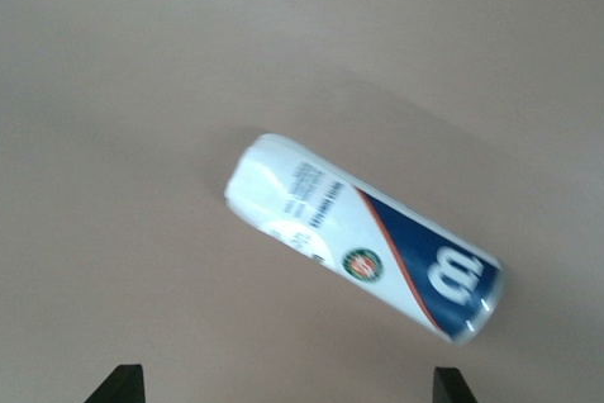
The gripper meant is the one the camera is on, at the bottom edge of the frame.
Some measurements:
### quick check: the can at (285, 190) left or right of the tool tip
left

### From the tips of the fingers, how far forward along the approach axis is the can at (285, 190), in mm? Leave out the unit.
195

